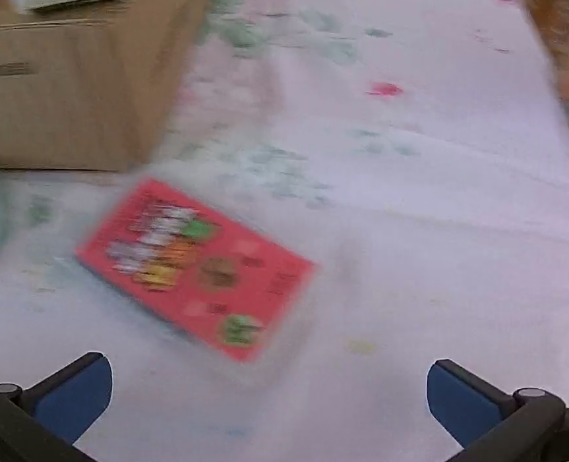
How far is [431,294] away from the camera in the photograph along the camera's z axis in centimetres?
17.7

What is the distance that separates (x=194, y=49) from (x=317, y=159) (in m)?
0.103

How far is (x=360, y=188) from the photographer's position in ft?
0.668

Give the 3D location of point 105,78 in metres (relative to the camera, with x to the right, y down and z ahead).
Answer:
(-0.061, -0.053, 0.154)

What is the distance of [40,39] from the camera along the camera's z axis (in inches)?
5.50

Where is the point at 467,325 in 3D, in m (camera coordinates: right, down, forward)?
(0.068, 0.034, 0.171)

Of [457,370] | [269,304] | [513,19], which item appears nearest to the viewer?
[457,370]

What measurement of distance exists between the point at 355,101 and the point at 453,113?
0.052 m

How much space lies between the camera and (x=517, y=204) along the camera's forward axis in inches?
8.04

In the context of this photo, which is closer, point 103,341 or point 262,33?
point 103,341

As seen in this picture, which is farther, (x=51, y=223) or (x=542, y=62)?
(x=542, y=62)

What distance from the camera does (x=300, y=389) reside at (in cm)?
15.5

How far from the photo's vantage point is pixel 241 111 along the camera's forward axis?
0.745 ft

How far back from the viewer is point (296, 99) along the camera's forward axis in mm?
233

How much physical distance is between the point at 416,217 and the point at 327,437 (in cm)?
9.6

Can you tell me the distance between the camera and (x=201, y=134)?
217 millimetres

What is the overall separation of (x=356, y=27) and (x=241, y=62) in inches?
3.08

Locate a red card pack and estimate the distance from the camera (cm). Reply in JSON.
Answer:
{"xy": [199, 270], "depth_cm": 16.8}
